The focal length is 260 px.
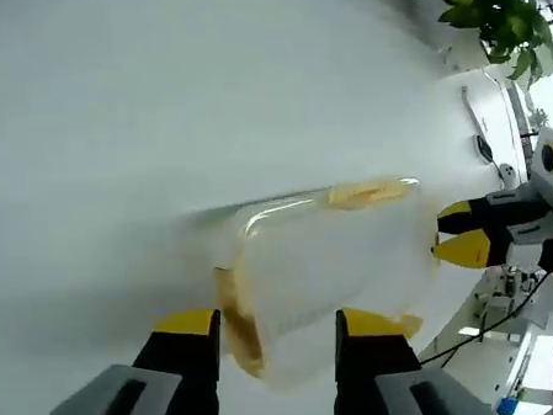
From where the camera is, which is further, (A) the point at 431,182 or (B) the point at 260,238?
(A) the point at 431,182

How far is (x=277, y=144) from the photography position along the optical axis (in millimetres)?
215

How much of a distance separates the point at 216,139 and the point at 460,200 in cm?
41.6

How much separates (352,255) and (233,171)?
141 millimetres

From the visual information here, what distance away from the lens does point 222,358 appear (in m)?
0.181

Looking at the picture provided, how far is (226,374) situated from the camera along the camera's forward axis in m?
0.181

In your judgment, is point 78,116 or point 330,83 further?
point 330,83

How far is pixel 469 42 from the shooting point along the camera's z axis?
330 millimetres

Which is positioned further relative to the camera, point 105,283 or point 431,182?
point 431,182

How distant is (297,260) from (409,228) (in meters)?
0.167

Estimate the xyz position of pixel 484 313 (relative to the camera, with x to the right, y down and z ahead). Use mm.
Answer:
(2366, 1277, 2092)

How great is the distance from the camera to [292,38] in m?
0.230

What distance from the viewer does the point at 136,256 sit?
0.159 metres

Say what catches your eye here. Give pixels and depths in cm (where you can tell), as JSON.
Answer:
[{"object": "clear rectangular plastic food container", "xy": [322, 273]}, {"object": "round white table", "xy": [138, 95], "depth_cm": 16.2}, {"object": "yellow latch", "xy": [243, 335]}]

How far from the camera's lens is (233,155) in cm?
19.6

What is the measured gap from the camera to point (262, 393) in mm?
194

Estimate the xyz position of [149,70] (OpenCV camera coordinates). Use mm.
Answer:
(-100, -105, 166)

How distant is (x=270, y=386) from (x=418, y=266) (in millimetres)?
234
